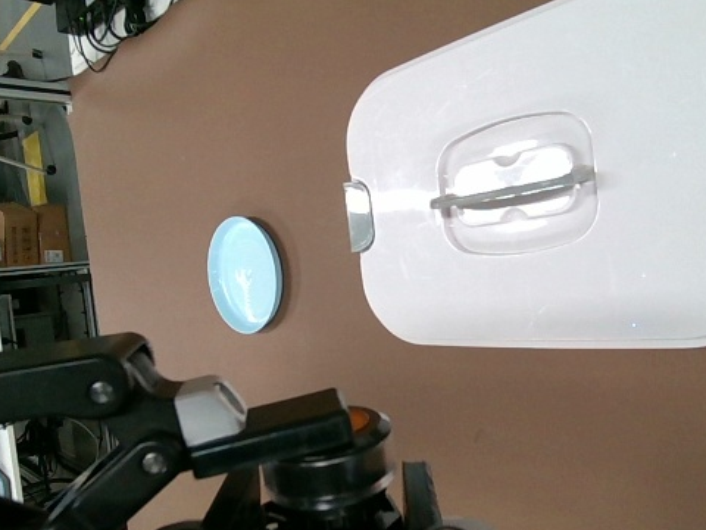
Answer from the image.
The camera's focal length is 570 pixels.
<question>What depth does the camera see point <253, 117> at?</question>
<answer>88 centimeters</answer>
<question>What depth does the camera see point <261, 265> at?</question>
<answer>87 centimeters</answer>
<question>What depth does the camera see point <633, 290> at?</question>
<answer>36 centimeters</answer>
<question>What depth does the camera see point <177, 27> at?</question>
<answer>101 centimeters</answer>
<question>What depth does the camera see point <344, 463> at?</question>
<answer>13 centimeters</answer>
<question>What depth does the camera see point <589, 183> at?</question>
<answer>38 centimeters</answer>
